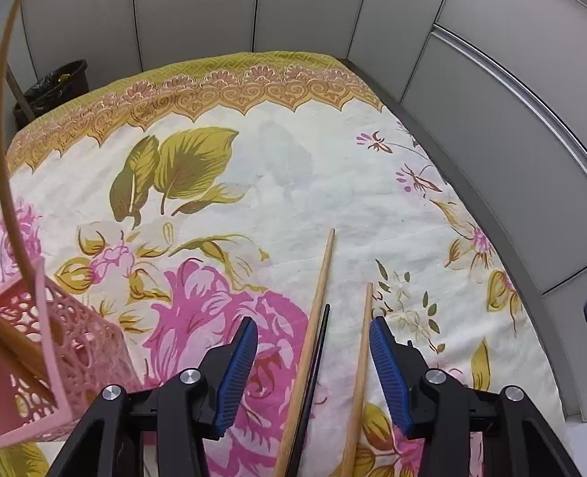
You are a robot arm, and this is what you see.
From the lens, the spot at pixel (351, 92) is about 13.7 in away.
Looking through the camera, the spot at pixel (228, 198) is about 9.3 in away.
Measured from the camera, the spot at pixel (269, 39) is 31.9 in away.
The depth of the spot at pixel (546, 291) is 17.6 in.
From the lens, the spot at pixel (415, 123) is about 30.5 in away.
